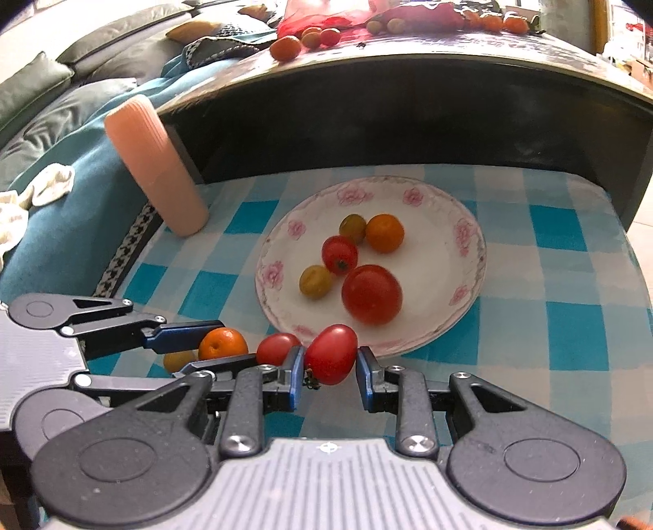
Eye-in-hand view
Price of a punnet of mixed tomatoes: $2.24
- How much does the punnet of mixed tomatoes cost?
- The punnet of mixed tomatoes costs $2.24.
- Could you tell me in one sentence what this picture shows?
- A black and grey robotic gripper is holding a red tomato in front of a plate with more small tomatoes on it.
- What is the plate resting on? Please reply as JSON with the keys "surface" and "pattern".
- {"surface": "cloth", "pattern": "blue and white checks"}
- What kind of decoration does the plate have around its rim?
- It has pink flowers around its rim.
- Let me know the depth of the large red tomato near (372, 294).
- From the viewpoint of this photo, the large red tomato near (372, 294) is 197 mm away.
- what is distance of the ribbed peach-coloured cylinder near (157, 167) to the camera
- In this image, the depth of the ribbed peach-coloured cylinder near (157, 167) is roughly 276 mm.
